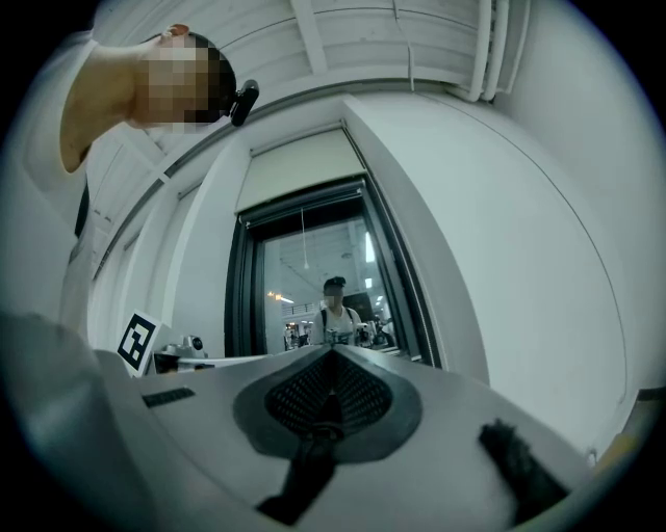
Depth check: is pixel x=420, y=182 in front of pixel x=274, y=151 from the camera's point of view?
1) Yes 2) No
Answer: 1
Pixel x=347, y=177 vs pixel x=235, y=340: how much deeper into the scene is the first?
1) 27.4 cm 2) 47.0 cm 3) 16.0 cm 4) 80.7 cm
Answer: 3
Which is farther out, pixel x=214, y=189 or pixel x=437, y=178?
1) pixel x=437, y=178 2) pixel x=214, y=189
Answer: 2
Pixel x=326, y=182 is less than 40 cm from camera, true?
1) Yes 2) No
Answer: 2
